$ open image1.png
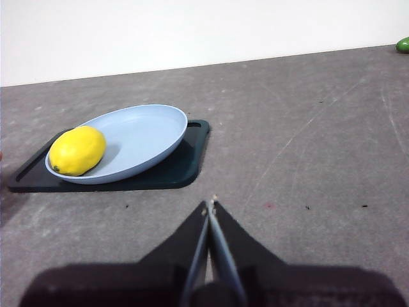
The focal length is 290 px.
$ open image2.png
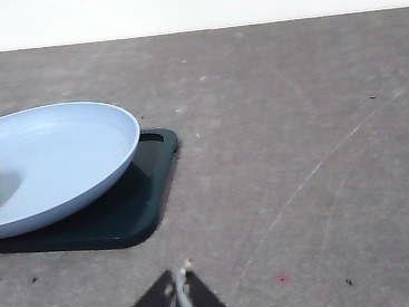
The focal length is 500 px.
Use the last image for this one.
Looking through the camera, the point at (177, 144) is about 46 centimetres away.
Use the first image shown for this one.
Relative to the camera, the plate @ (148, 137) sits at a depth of 44 centimetres.
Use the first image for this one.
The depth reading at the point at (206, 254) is 12 centimetres.
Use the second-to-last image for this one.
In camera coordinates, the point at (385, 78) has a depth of 52 centimetres.
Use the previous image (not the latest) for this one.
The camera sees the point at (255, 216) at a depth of 29 centimetres.
